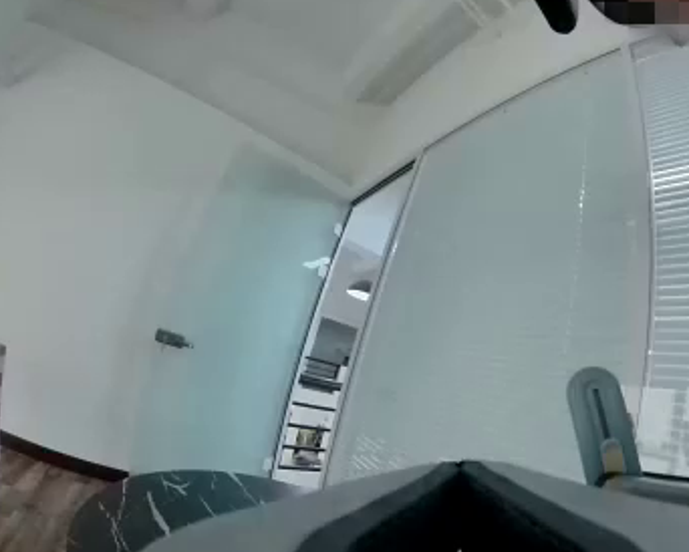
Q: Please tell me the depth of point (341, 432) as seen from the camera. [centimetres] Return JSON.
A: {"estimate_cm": 126.7}
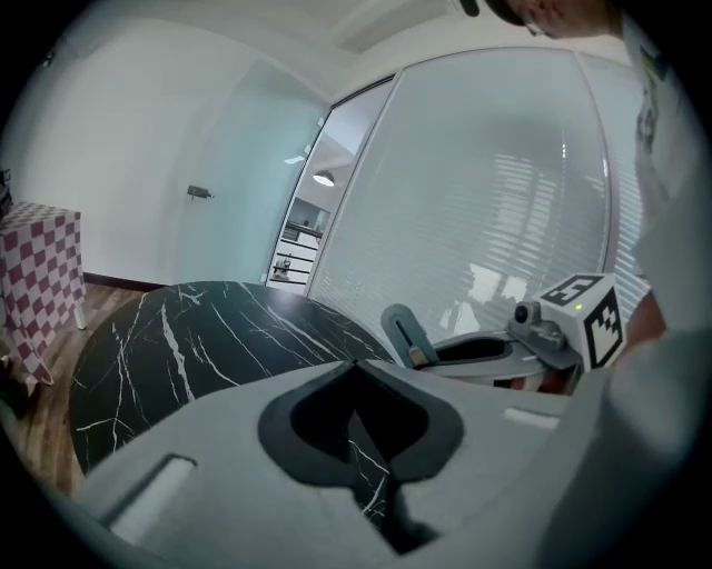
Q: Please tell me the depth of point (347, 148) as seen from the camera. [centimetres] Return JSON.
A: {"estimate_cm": 198.7}
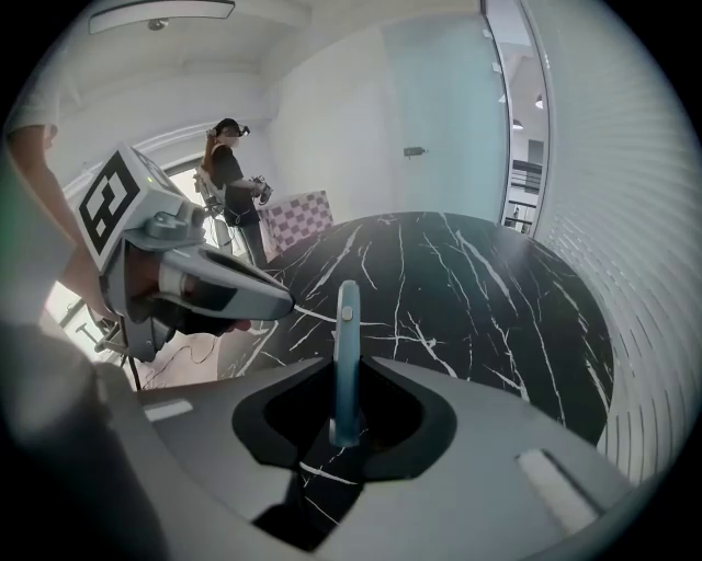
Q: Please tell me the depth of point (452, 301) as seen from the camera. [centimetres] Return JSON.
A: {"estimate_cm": 23.3}
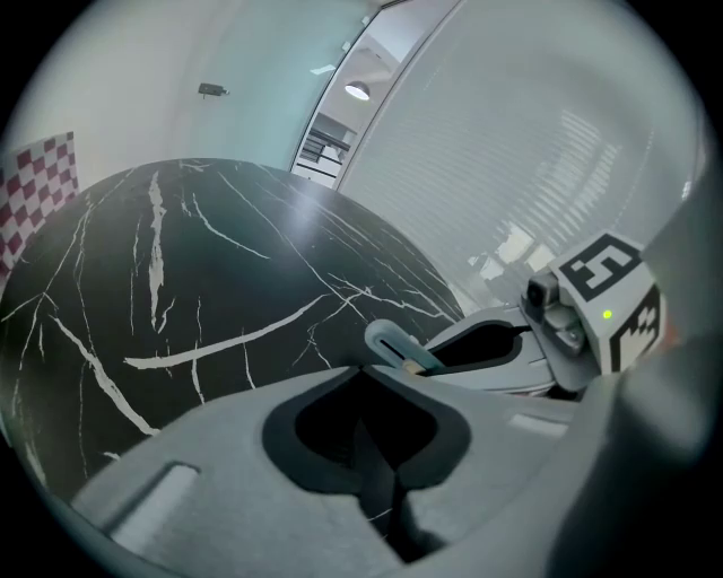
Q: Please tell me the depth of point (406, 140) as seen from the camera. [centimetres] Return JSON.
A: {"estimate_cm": 53.4}
